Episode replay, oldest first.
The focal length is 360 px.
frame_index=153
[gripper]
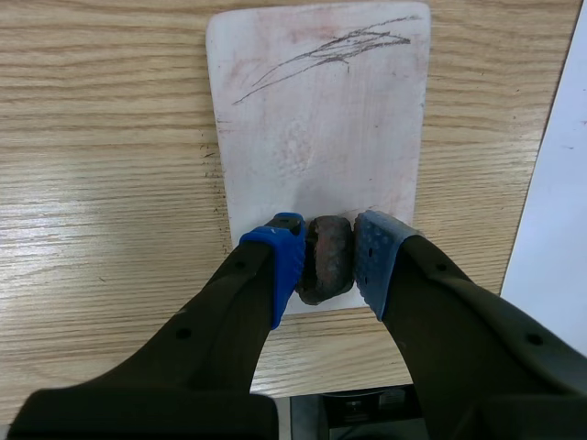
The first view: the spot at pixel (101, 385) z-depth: 0.06 m
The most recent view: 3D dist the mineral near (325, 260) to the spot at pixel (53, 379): 0.12 m
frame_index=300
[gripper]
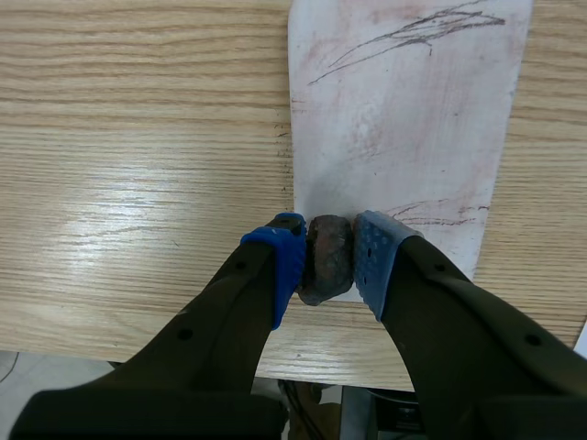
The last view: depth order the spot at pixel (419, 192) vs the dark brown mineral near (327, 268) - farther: The dark brown mineral near (327, 268)
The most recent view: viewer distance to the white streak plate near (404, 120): 0.10 m
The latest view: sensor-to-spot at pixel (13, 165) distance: 0.13 m
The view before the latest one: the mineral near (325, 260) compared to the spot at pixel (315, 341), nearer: The mineral near (325, 260)
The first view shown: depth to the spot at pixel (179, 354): 0.07 m
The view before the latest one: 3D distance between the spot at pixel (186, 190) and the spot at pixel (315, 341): 0.08 m
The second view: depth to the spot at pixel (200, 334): 0.08 m
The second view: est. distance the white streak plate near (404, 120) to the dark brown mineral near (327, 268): 0.06 m
